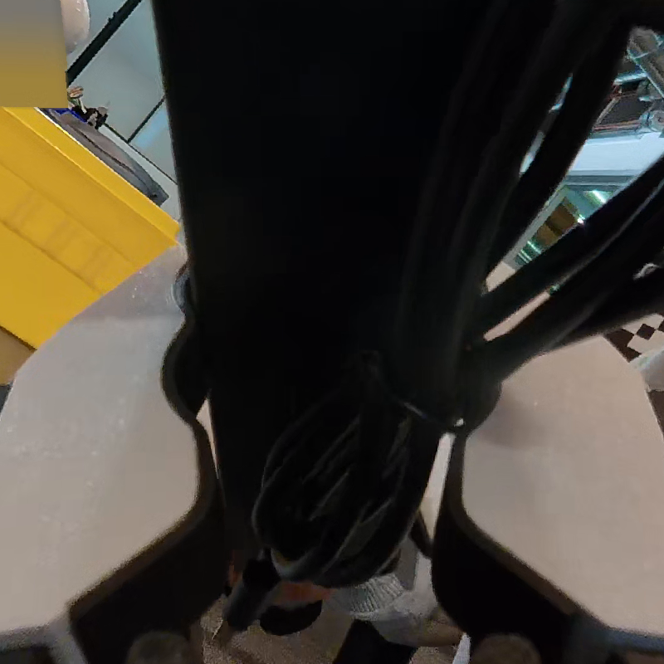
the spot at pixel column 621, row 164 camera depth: 3598 millimetres
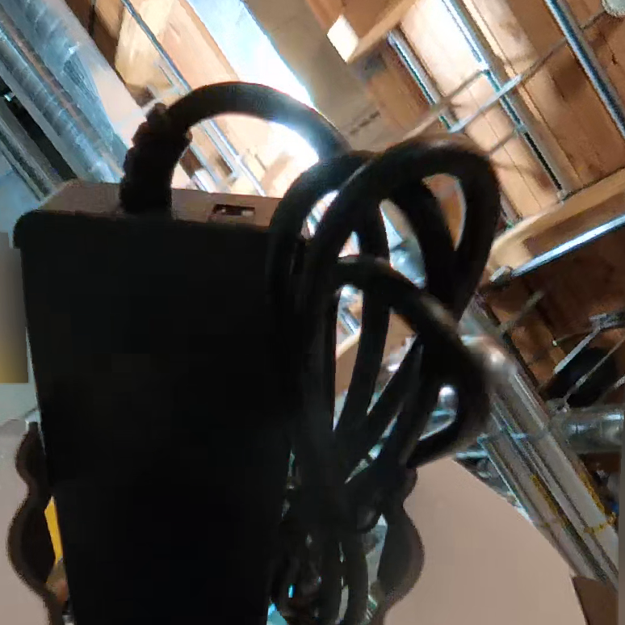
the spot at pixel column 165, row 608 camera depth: 123 millimetres
